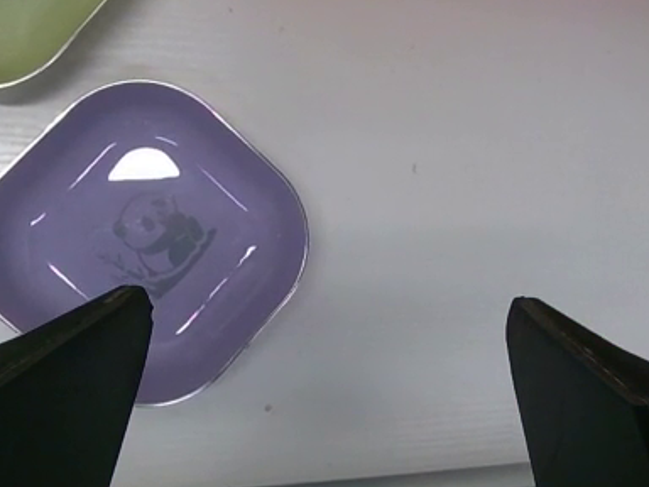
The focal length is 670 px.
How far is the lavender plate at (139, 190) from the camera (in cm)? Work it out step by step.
Real size ≈ 14.7 cm
Edge pixels: (30, 145), (249, 342)
Size in pixels = √((249 − 30)² + (342 − 145)²) = 295 px
Depth = focal length × real size ÷ size in pixels = 670 × 14.7 ÷ 295 = 33.4 cm
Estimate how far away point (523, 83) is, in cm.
41.5
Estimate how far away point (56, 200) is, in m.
0.343
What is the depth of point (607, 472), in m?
0.091
